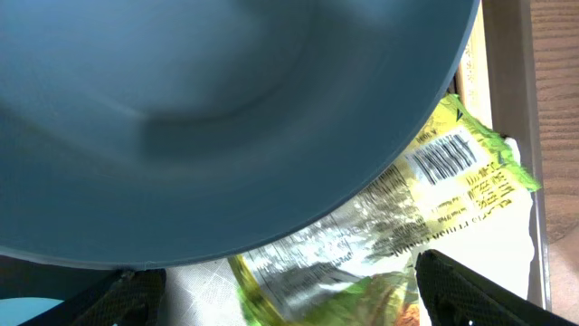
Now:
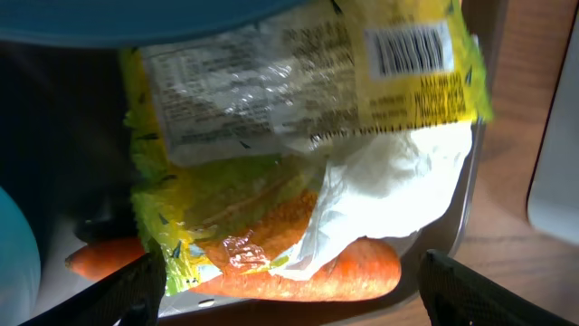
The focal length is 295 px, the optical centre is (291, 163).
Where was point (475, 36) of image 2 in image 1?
[511, 138]
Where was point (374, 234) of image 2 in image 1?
out of view
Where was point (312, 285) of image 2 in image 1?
out of view
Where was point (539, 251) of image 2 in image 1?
out of view
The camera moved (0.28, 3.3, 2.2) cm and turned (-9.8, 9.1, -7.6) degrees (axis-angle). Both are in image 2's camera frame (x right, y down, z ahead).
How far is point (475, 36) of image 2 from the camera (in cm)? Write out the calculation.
Same point in image 1: (511, 138)
Lens distortion: small
Without the rotation = (511, 138) rotated by (9.8, -9.1, 7.6) degrees = (453, 116)
Disparity in y = 116 - 36 = 80 px
Pixels from centre = 116 - 163 = -47 px
Depth = (focal length * move down - pixels from centre * move ahead) / disparity = (295 * 3.3 - (-47) * 2.2) / 80 = (973.5 - (-103.4)) / 80 = 1076.9 / 80 = 13.5 cm
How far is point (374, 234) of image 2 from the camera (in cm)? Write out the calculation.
Same point in image 1: out of view, so can't triangulate
Depth: about 12.5 cm
